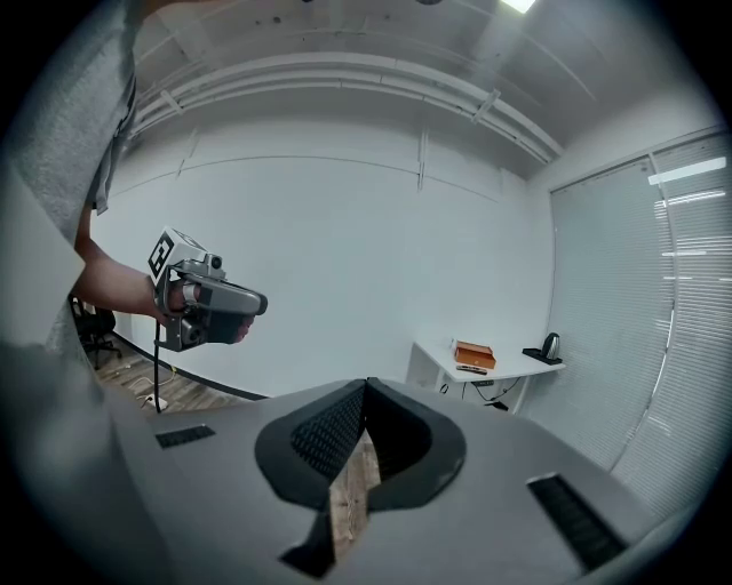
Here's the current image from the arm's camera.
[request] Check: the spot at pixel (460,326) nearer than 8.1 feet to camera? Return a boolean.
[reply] true
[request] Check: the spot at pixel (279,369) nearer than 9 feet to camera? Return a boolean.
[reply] true
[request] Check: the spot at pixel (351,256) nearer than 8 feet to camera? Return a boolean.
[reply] true
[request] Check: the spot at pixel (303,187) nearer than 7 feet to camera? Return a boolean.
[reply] true
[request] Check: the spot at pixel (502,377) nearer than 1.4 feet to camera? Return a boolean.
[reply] false
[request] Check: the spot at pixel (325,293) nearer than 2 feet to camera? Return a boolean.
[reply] false
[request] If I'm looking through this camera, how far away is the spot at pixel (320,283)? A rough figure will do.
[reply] approximately 4 feet
